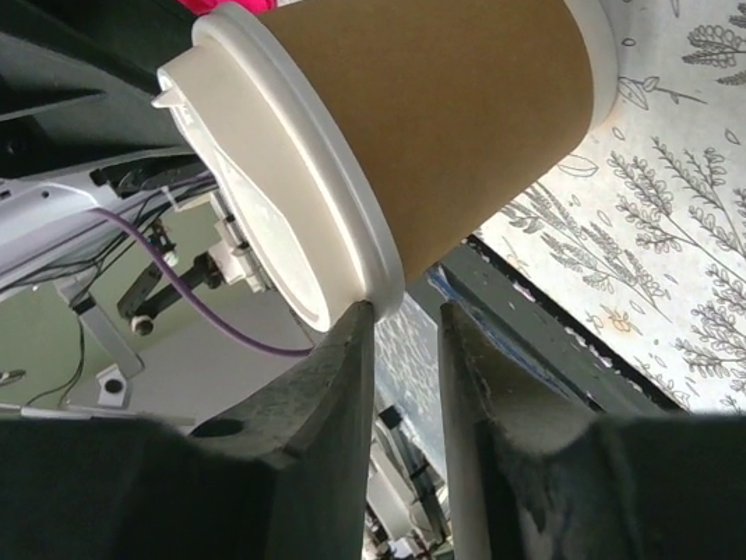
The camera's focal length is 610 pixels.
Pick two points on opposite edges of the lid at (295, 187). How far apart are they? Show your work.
Real span ≈ 7.8 cm
Endpoints: (193, 33), (380, 316)
Span in pixels = √((380 - 193)² + (316 - 33)²) = 339 px
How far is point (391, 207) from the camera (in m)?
0.130
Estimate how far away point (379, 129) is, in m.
0.127
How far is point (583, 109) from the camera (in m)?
0.163
